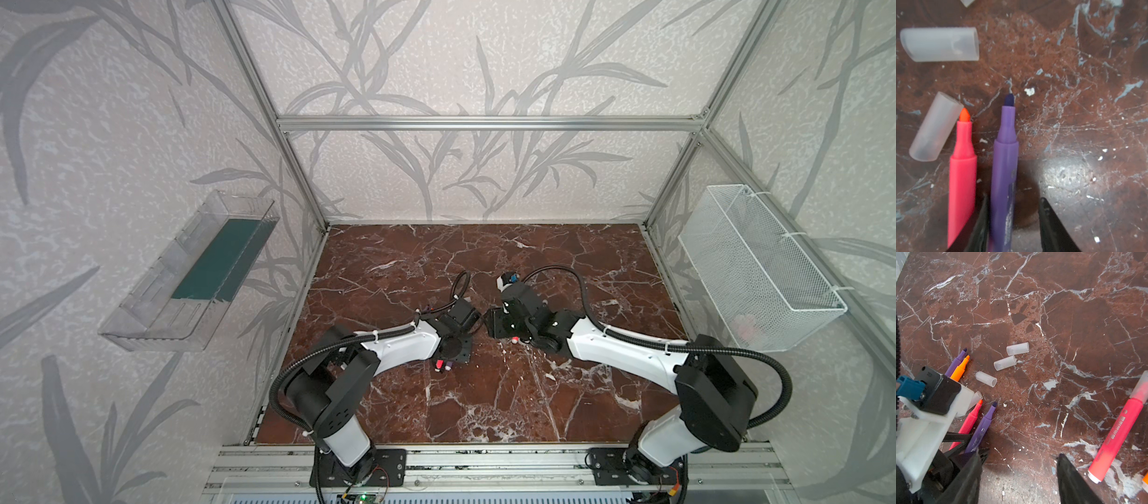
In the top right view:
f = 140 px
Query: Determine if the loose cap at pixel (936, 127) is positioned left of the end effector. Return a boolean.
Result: True
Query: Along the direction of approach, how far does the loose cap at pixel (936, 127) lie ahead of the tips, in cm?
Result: About 0.9 cm.
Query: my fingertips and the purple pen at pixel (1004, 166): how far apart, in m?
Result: I estimate 0.033 m.
